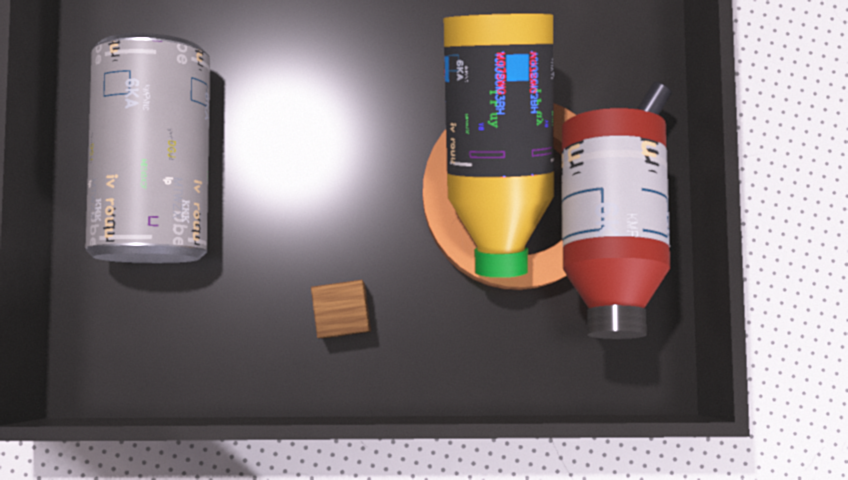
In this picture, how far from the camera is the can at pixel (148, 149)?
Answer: 55.4 centimetres
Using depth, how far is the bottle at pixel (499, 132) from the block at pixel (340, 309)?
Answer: 13.8 centimetres
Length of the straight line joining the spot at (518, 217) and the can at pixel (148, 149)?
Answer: 20.3 centimetres
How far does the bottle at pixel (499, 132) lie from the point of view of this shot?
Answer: 53.2 centimetres
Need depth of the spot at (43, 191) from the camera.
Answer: 60.4 centimetres
